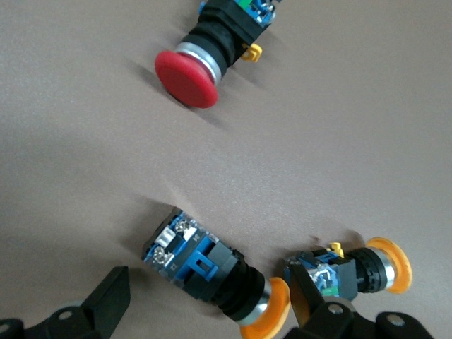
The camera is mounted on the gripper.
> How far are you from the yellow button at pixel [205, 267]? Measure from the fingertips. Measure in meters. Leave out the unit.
0.03
